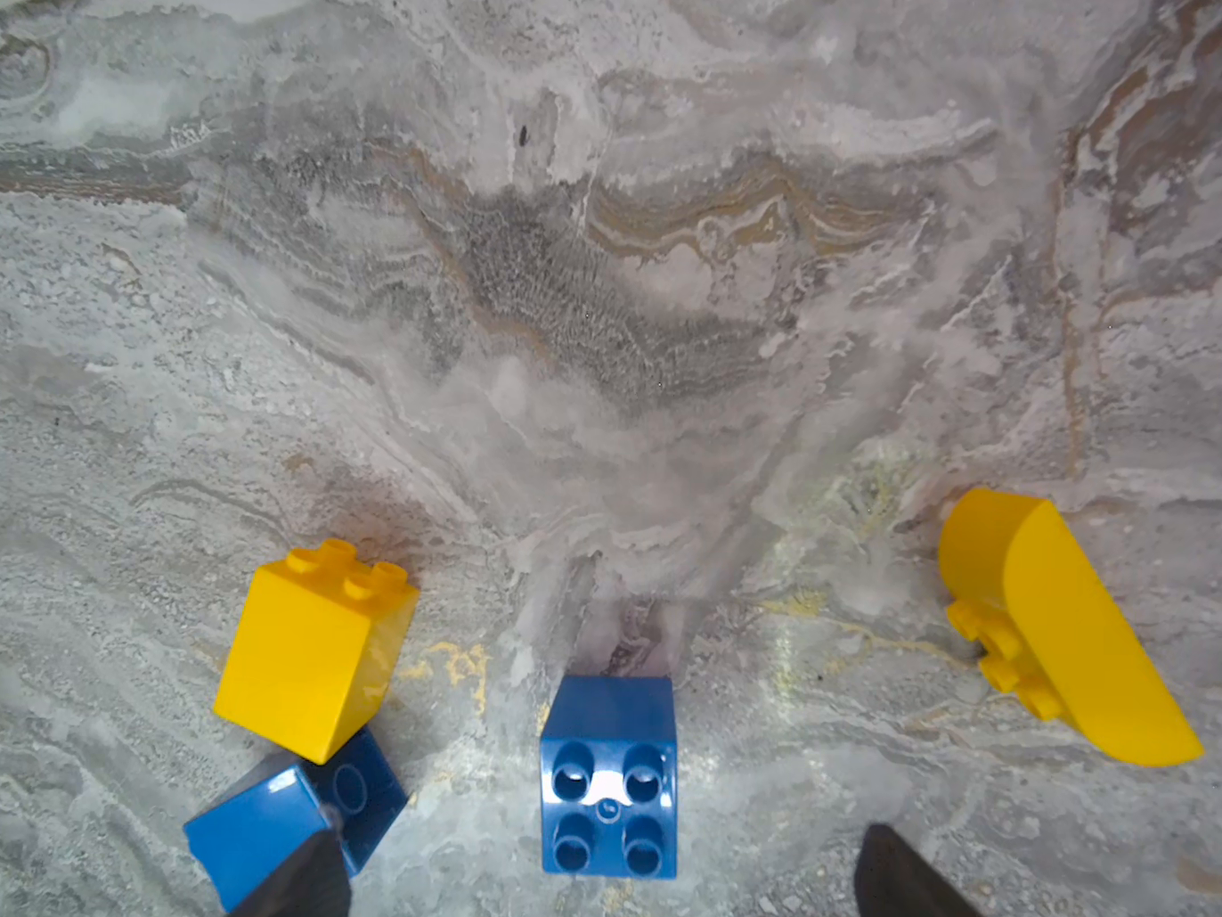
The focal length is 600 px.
Question: Suppose wrapping paper unrolled sideways across the frame reached the yellow lego located at (1033, 605) first and the blue lego located at (606, 746) second. Which edge, left or right, did it start at?
Answer: right

Question: Going left to right through the image, is the blue lego located at (606, 746) the first of the blue lego located at (606, 746) and the yellow lego located at (1033, 605) you would count?
Answer: yes

